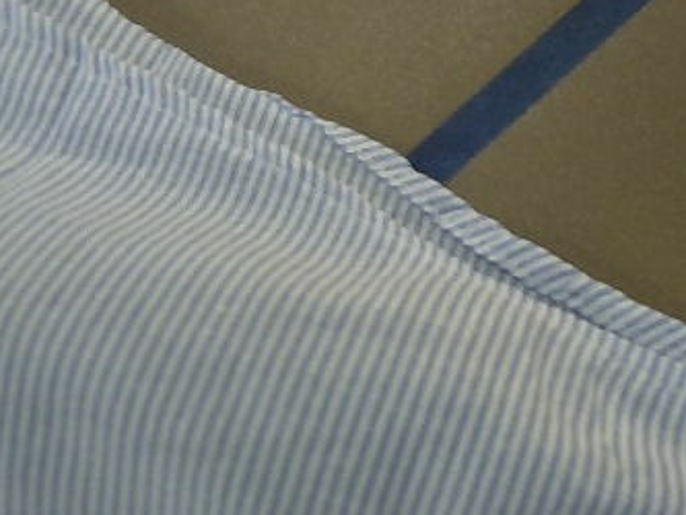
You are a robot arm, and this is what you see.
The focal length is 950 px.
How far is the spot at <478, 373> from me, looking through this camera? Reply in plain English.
The spot at <478, 373> sits about 15.6 cm away.
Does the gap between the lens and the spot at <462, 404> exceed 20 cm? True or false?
False.
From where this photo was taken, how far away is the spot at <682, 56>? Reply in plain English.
Somewhere near 17.8 cm.
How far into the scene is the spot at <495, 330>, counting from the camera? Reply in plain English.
About 16.1 cm.
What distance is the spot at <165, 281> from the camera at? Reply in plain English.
Looks like 16.6 cm.
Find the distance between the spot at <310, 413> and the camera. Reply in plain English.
It's 15.6 cm away.
